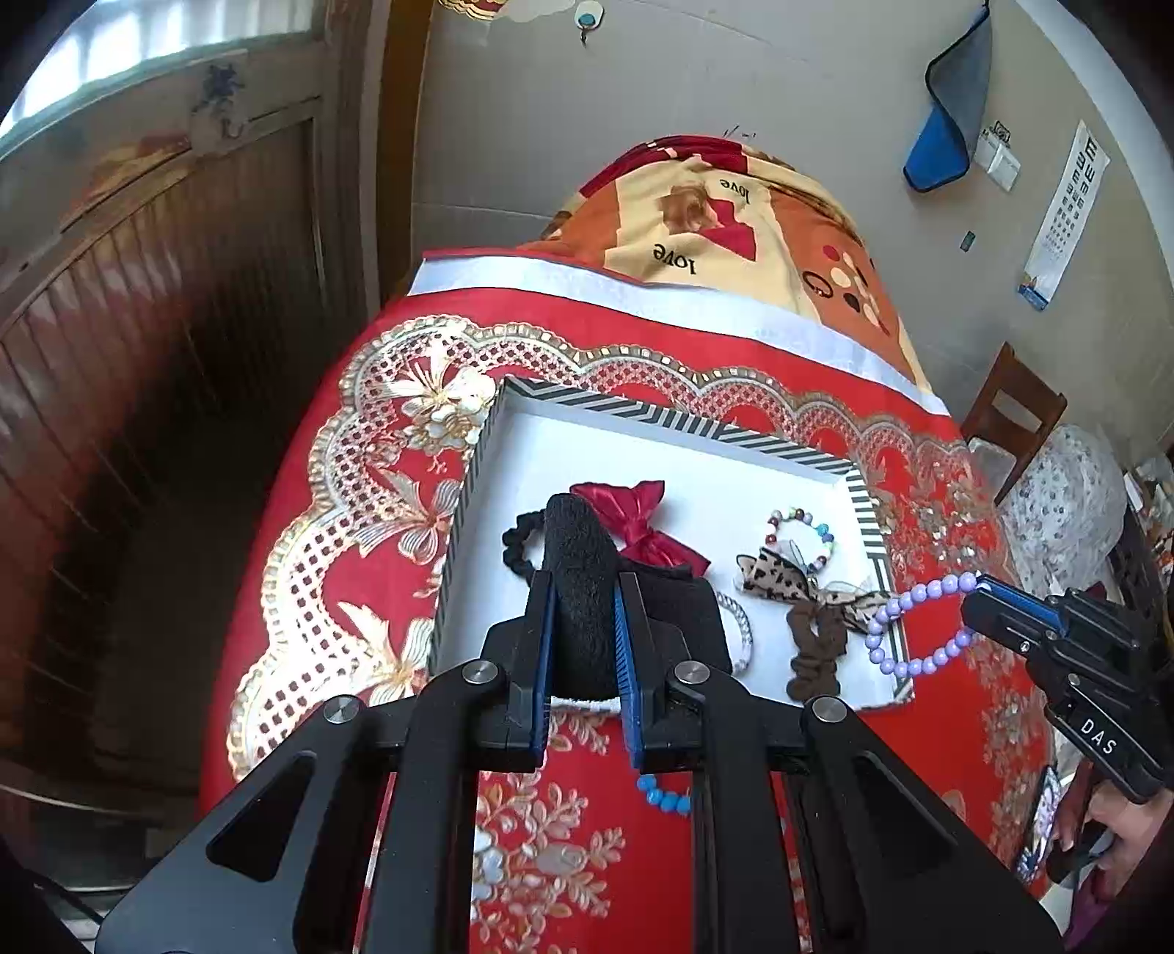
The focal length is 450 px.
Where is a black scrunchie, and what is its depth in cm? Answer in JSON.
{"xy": [523, 528], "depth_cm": 28.0}
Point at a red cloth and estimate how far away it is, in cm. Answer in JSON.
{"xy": [577, 866], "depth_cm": 17.6}
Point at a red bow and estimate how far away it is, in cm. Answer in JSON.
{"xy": [621, 508], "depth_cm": 30.2}
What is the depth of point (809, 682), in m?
0.25
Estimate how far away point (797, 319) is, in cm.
43.0
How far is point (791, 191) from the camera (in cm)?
53.6
